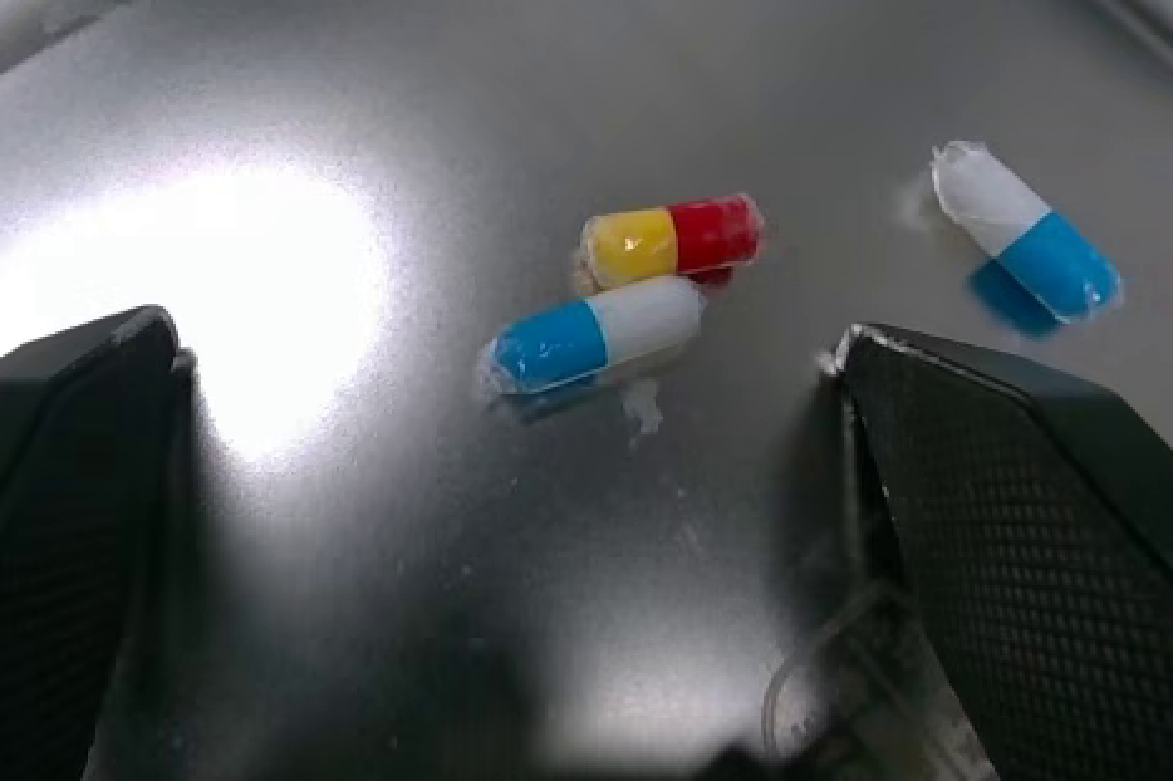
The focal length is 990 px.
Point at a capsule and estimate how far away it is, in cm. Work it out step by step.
Position in the image: (1031, 239)
Endpoints: (935, 152), (1103, 307)
Size in pixels = √((1103 − 935)² + (307 − 152)²) = 229 px
Actual size ≈ 2.4 cm
Distance from the camera = focal length × actual size ÷ size in pixels = 990 × 2.4 ÷ 229 = 10.4 cm
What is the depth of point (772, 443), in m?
0.10
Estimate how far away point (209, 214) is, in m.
0.11
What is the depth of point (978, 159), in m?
0.11
